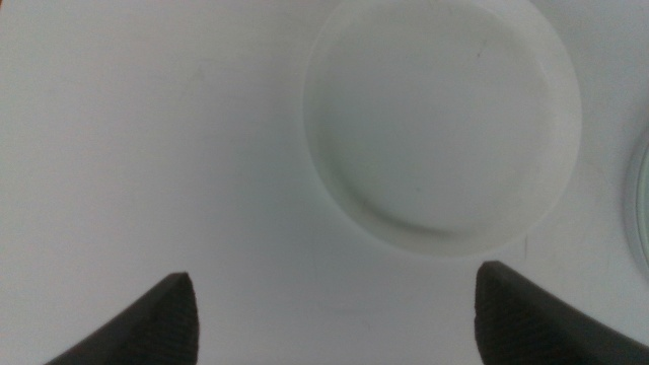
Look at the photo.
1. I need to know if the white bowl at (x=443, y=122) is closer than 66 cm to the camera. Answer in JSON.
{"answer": true}
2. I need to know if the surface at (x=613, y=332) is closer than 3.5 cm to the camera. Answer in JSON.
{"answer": false}
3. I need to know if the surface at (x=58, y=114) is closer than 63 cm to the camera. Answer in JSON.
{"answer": true}
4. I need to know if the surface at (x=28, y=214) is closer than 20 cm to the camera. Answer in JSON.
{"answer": false}
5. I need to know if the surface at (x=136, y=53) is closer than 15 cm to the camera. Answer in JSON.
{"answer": false}
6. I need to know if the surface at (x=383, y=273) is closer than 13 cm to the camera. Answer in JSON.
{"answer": false}
